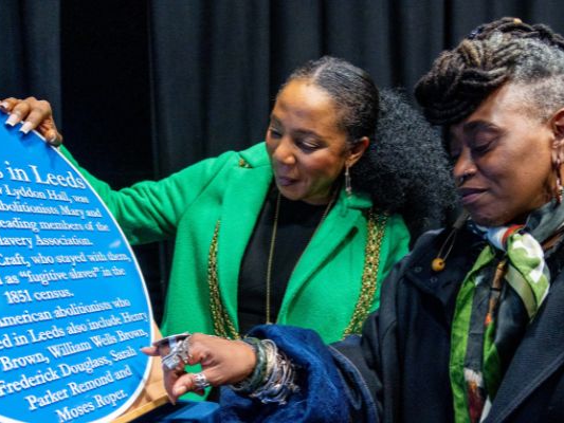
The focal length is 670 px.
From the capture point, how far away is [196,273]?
65.3 inches

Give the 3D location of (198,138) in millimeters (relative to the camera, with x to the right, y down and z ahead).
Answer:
(-262, -230, 2102)

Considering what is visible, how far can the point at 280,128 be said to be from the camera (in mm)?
1568

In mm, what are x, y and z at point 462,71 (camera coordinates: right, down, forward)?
(306, -237, 1149)

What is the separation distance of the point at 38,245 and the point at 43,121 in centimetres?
31

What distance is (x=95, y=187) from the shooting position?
1.65m

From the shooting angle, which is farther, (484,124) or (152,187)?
(152,187)

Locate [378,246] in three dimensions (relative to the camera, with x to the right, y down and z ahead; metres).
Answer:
(0.23, 0.08, 1.62)

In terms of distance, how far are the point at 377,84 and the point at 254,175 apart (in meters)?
0.60

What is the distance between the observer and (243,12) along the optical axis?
207 cm

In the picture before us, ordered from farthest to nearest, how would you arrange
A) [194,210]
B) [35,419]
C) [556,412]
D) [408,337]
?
[194,210] > [408,337] > [556,412] > [35,419]

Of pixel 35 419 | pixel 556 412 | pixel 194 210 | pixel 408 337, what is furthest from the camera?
pixel 194 210

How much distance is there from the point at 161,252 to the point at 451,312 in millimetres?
1090

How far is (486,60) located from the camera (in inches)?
45.3

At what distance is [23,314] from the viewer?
962 mm

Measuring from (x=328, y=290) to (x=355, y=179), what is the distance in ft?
1.01

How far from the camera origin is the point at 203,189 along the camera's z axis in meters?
1.74

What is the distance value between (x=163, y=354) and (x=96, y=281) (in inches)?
7.3

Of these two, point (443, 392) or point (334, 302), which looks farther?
point (334, 302)

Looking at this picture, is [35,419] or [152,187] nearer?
[35,419]

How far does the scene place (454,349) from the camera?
124 cm

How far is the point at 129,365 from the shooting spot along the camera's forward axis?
1115mm

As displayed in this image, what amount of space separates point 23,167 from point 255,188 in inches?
27.1
